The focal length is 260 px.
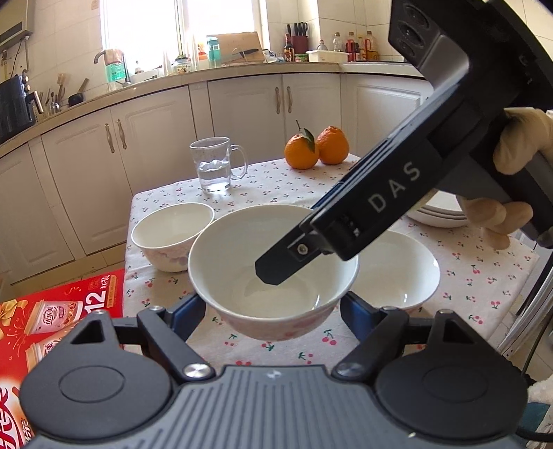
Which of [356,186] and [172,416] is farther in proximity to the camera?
[356,186]

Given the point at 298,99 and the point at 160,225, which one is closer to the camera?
the point at 160,225

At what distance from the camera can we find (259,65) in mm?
1065

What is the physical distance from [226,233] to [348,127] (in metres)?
1.434

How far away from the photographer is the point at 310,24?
1376 mm

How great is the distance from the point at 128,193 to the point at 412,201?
1287 mm

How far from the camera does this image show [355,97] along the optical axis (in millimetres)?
1266

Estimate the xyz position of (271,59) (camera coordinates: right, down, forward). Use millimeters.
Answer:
(-27, -1090, 1466)

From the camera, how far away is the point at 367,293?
0.828 ft

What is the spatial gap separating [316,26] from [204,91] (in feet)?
3.156

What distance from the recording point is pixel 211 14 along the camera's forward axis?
4.254ft

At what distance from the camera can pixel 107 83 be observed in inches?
45.44

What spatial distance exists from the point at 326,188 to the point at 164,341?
45.4 cm

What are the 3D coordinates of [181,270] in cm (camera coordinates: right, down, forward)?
(-11.5, 5.5, 29.7)

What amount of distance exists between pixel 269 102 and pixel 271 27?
2.576ft

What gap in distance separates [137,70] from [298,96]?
1.015 meters

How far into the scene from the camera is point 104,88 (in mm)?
1164

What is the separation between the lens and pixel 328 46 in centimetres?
138.3

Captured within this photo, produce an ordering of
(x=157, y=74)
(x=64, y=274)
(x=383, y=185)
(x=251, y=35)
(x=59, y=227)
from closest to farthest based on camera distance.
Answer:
1. (x=383, y=185)
2. (x=59, y=227)
3. (x=64, y=274)
4. (x=157, y=74)
5. (x=251, y=35)

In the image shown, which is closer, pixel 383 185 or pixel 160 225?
pixel 383 185

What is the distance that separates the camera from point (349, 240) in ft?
0.268

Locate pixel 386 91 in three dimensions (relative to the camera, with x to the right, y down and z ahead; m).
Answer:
(0.528, -0.641, 1.050)

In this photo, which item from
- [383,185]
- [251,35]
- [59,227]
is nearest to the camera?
[383,185]
